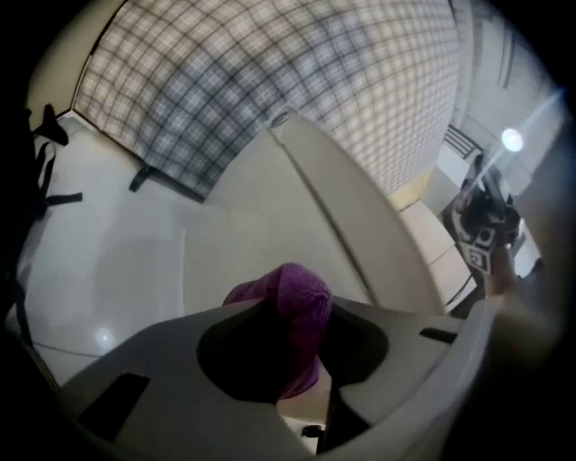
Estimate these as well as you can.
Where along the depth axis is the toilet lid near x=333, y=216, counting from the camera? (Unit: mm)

Close to 136 millimetres.

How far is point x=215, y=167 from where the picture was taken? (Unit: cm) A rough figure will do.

It's about 45 centimetres away.

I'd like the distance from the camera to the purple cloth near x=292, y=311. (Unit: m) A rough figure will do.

Depth: 0.07 metres.

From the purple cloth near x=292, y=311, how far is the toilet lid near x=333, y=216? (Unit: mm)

About 98 millimetres apart.

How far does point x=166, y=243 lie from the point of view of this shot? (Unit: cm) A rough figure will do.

That's 34 centimetres.

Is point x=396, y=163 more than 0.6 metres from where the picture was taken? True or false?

true

